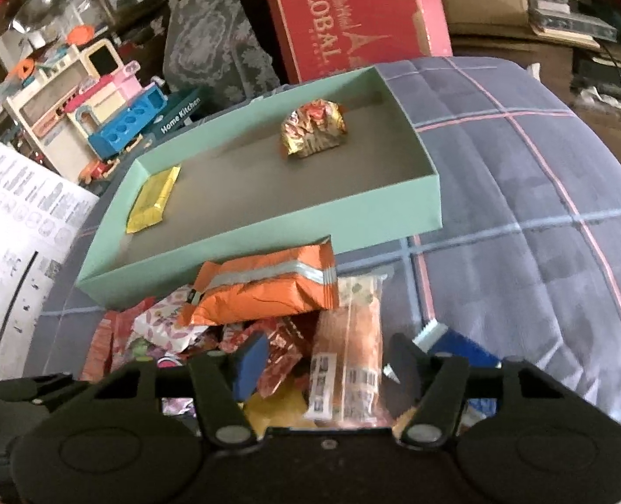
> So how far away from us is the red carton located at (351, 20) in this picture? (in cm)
The depth is 50.8 centimetres.
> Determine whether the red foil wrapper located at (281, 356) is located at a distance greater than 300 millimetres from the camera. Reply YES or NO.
NO.
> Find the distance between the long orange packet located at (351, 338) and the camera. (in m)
It's 0.184 metres away.
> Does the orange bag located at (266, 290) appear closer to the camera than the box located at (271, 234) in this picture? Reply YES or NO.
YES.
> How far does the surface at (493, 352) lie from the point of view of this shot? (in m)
Looks like 0.178 metres.
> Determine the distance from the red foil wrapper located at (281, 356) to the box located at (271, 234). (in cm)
roughly 9.3 centimetres
